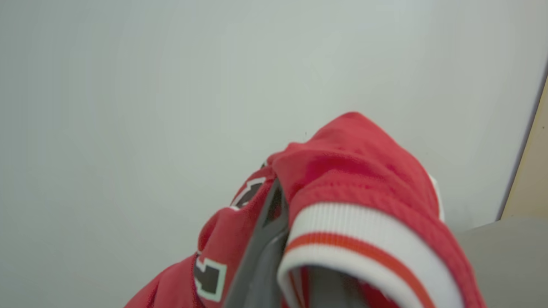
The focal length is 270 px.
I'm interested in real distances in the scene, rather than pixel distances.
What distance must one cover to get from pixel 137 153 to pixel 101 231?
171 mm

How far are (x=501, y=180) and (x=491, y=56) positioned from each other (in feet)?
2.196

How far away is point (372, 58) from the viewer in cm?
72.7

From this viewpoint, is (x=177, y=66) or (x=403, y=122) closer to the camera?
(x=177, y=66)

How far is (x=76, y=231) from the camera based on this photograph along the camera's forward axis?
1.680 feet

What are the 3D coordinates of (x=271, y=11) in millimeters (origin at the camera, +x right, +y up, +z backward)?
(-4, 299, -575)

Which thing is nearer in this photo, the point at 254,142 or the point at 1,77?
the point at 1,77

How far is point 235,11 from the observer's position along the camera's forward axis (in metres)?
0.545

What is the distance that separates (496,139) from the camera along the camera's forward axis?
1.150 m

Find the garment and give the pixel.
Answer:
(353,173)

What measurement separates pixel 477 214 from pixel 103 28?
1578 millimetres

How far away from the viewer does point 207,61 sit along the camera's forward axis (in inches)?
21.45

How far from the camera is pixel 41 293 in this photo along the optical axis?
20.03 inches

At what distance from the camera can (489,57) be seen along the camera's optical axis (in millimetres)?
953

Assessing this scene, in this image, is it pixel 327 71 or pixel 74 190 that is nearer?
pixel 74 190

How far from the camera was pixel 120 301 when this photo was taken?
1.930 feet

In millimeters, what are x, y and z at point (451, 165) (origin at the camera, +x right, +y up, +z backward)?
(707, -46, -1031)

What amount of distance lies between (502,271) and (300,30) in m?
0.694
